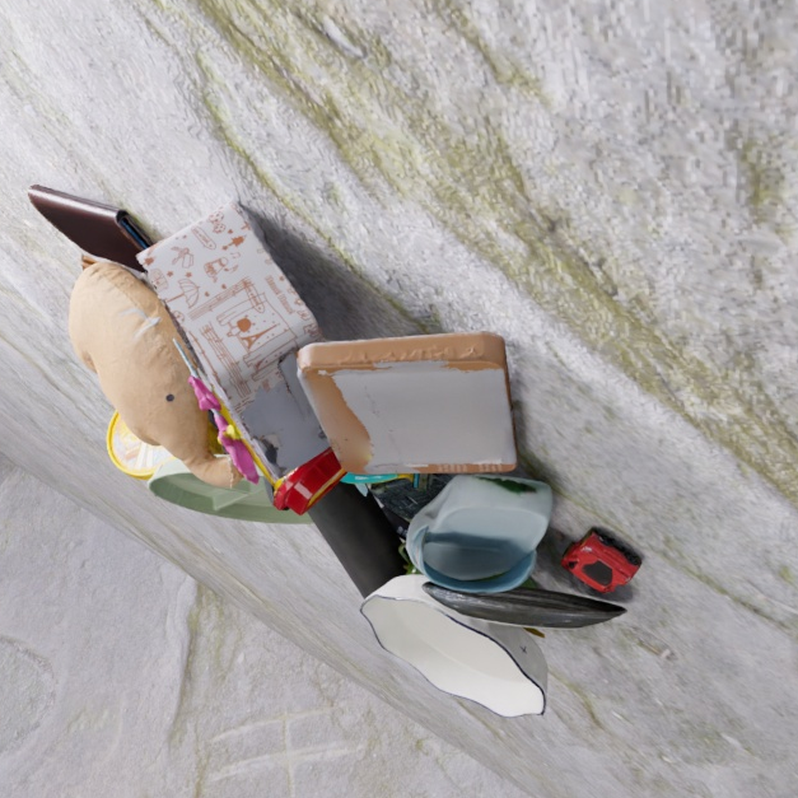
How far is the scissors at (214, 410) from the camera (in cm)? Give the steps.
Edges: (174, 341), (257, 481)
Real span across the line of sight: about 12.1 cm
Span in pixels = sqrt((257 - 174)^2 + (481 - 341)^2) = 163 px
Focal length: about 1170 px
Distance = focal length * real span / span in pixels = 1170 * 12.1 / 163 = 86.9 cm
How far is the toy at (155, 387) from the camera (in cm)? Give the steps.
Edges: (84, 259), (228, 488)
Real span across the line of sight: about 22.5 cm
Span in pixels = sqrt((228 - 84)^2 + (488 - 259)^2) = 271 px
Distance = focal length * real span / span in pixels = 1170 * 22.5 / 271 = 97.1 cm
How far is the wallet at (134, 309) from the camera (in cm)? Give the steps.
Edges: (83, 256), (181, 342)
Real span across the line of sight: about 12.3 cm
Span in pixels = sqrt((181 - 83)^2 + (342 - 256)^2) = 130 px
Distance = focal length * real span / span in pixels = 1170 * 12.3 / 130 = 110.7 cm
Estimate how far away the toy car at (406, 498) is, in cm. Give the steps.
Edges: (372, 495), (452, 474)
Real span across the line of sight: about 7.4 cm
Span in pixels = sqrt((452 - 372)^2 + (495 - 474)^2) = 83 px
Distance = focal length * real span / span in pixels = 1170 * 7.4 / 83 = 104.3 cm
